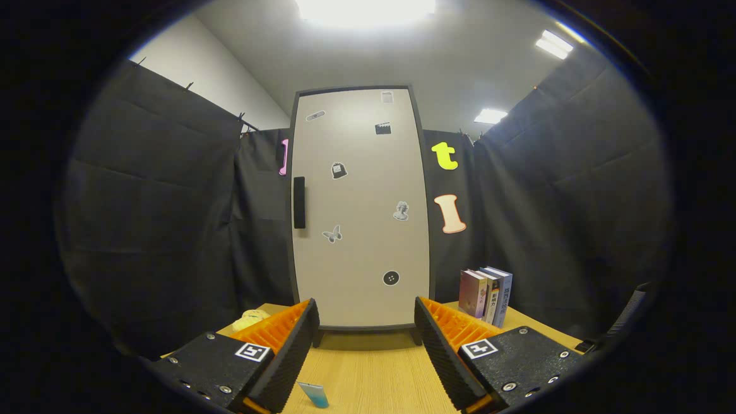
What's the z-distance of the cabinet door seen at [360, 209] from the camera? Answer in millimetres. 502
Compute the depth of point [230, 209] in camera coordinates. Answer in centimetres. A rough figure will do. 108
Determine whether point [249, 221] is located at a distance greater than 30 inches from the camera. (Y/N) Y
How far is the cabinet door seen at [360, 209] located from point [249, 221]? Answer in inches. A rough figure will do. 37
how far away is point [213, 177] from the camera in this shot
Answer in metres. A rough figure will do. 0.99
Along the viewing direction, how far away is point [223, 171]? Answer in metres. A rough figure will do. 1.07
